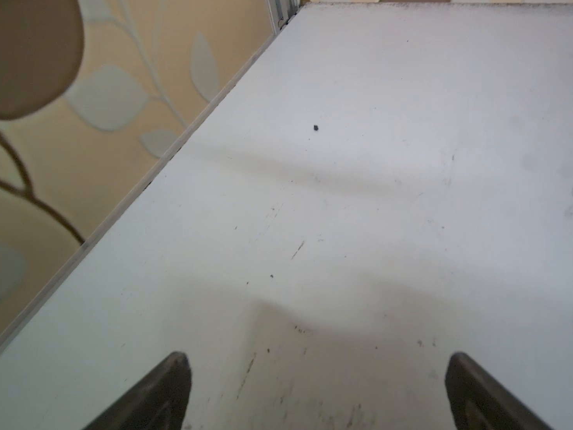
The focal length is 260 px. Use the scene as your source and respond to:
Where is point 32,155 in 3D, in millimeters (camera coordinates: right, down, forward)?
(-177, -39, 211)

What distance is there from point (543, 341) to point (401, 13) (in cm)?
34.6

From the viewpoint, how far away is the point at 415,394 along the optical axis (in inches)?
4.27

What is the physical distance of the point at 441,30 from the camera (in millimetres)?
263

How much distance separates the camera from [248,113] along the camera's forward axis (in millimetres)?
258

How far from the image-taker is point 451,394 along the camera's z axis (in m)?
0.09

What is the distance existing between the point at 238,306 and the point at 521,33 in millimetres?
346

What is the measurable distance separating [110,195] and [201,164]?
0.315 ft

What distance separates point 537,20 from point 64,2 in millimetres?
413

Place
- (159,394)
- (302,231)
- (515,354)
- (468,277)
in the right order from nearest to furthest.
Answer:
1. (159,394)
2. (515,354)
3. (468,277)
4. (302,231)

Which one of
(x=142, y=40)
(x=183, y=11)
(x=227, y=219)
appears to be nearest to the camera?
(x=227, y=219)

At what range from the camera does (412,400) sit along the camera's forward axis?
10.8 centimetres

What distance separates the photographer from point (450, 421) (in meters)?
0.10

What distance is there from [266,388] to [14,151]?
222mm

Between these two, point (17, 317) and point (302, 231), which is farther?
point (17, 317)

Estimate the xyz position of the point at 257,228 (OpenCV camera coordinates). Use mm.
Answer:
(-18, 8, 178)

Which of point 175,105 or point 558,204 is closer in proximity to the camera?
point 558,204

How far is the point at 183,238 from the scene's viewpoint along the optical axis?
7.51 inches

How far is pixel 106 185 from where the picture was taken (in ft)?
0.84

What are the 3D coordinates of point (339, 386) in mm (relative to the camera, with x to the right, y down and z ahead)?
(25, 75, 118)

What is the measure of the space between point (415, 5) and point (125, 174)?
373mm

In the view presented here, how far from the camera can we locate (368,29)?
0.30 meters

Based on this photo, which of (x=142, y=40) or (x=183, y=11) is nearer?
(x=142, y=40)
